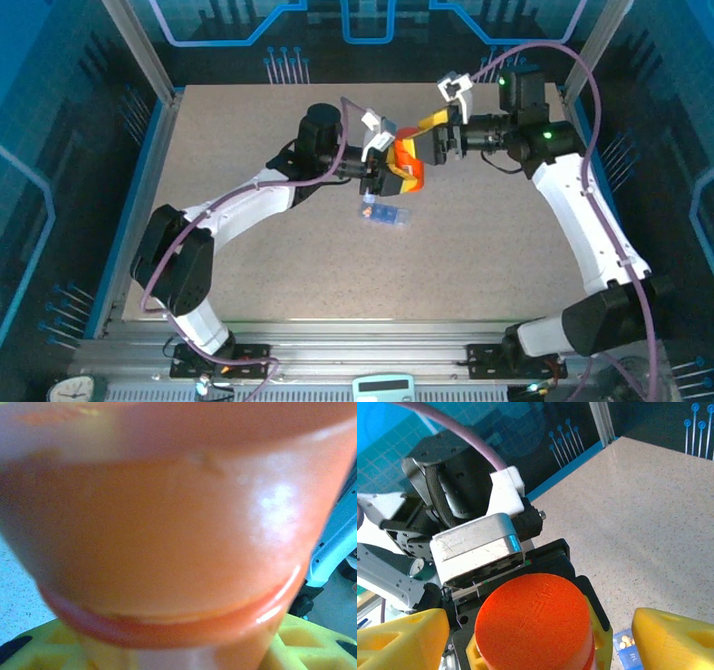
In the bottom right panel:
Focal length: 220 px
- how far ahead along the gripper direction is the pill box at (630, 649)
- 6.6 inches
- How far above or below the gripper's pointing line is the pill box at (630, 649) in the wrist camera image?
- Down 9.7 inches
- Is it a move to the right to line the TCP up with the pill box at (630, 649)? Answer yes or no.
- Yes
